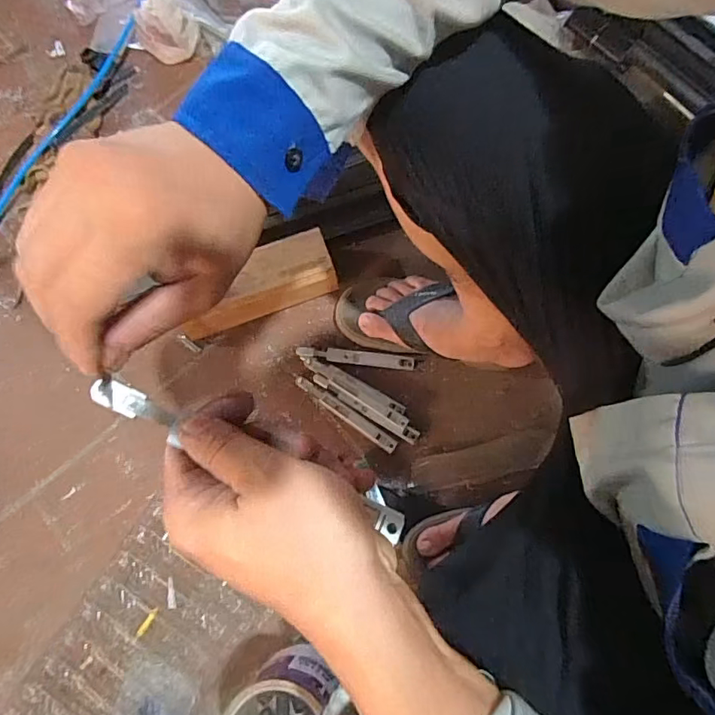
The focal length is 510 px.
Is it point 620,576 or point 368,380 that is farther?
point 368,380

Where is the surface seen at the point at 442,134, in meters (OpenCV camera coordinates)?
(0.062, -0.162, 0.370)

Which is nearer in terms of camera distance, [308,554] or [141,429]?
[308,554]

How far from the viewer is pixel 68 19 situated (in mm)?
937

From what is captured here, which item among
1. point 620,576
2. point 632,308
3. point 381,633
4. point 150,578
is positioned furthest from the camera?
point 150,578

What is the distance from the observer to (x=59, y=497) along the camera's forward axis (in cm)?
74.5

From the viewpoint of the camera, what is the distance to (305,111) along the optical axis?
0.873 ft

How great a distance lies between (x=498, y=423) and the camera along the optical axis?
762 millimetres

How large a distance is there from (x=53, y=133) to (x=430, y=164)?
2.423 ft

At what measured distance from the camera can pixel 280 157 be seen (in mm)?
269

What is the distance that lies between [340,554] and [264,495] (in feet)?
0.135

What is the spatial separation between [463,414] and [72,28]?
3.237ft

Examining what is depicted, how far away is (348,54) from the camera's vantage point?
26.3 cm

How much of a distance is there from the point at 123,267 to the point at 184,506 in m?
0.110

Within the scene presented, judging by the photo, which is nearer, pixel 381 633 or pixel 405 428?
pixel 381 633

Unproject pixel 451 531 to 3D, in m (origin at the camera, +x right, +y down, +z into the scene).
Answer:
(0.129, 0.240, 0.700)

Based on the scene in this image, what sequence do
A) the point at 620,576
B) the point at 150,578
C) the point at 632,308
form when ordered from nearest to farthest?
the point at 632,308
the point at 620,576
the point at 150,578

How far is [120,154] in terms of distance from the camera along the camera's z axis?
0.223 metres

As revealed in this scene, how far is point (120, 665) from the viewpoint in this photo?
689mm

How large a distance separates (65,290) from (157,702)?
68.3 centimetres

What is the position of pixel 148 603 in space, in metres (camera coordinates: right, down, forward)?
(-0.291, 0.344, 0.709)

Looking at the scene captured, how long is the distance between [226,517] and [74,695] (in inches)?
26.82

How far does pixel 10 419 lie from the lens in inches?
30.73
